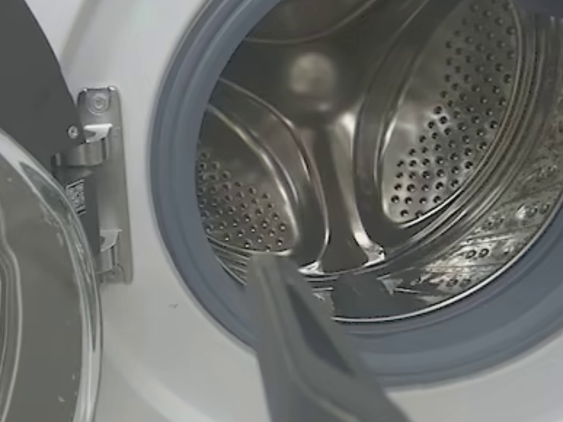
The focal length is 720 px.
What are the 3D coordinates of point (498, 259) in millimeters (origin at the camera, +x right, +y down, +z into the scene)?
(163, 39, 592)

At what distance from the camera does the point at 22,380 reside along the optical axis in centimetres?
35.0

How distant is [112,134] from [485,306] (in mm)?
309

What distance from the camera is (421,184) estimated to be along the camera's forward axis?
0.88 m

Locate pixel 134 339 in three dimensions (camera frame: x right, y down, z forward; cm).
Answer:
(-11.1, 9.8, 52.6)

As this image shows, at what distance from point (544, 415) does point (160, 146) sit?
355 millimetres

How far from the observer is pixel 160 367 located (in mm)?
535

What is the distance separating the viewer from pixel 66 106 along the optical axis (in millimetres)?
403

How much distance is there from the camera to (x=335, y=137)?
2.920 ft

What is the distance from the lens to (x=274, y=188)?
2.905 feet

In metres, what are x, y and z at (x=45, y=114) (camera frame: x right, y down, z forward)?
(-0.133, -0.055, 0.388)

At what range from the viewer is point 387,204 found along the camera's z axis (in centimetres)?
91.7

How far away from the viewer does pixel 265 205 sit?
2.909 feet

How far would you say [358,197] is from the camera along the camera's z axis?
91.9cm

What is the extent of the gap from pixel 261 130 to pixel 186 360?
0.39 m
